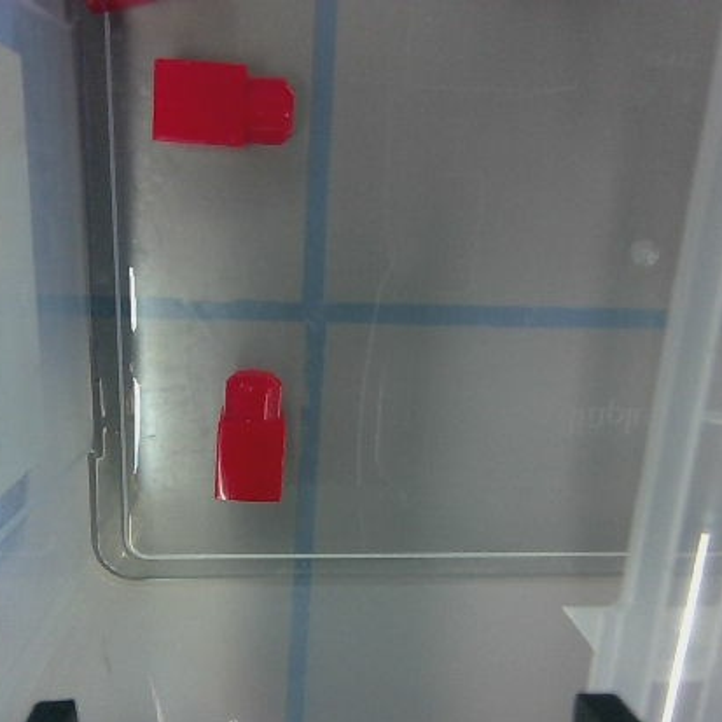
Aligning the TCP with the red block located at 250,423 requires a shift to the left.
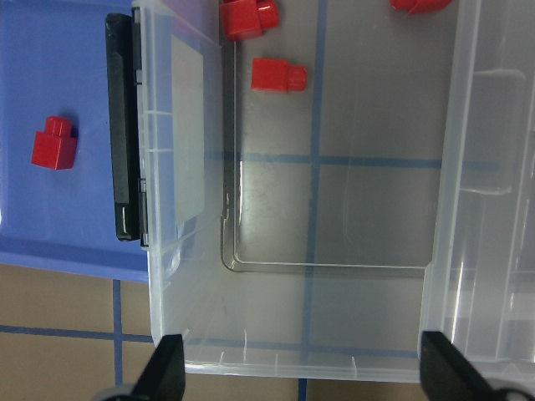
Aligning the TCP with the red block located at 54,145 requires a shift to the left.
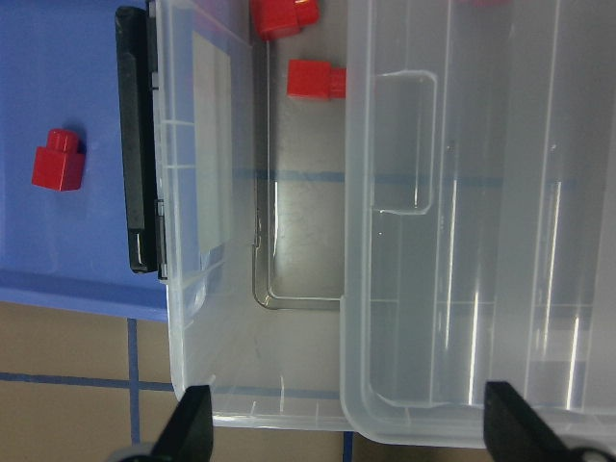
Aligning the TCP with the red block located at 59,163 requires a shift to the left.
